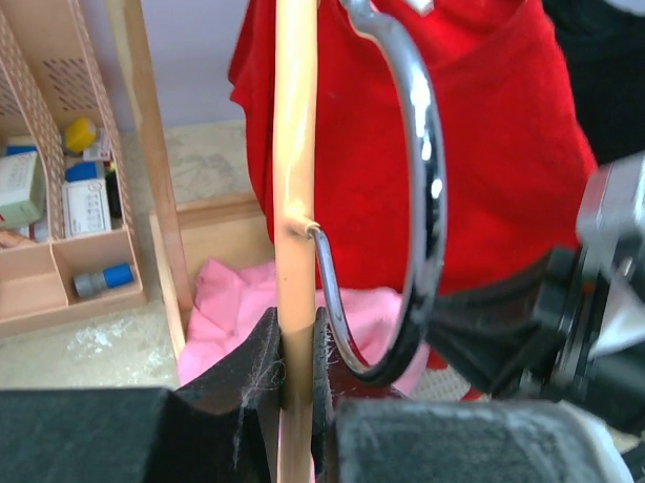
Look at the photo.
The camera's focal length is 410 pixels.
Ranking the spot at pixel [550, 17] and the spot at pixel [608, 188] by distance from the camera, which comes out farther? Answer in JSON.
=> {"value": "spot at pixel [550, 17]"}
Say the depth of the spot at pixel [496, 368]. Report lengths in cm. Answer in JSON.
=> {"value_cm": 24}
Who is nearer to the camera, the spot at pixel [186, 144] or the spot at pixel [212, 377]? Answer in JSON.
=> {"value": "spot at pixel [212, 377]"}
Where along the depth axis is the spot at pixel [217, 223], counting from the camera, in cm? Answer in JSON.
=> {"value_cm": 61}
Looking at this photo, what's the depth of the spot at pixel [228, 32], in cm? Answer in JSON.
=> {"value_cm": 61}
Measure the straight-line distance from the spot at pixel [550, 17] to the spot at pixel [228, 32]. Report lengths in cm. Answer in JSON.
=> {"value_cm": 44}
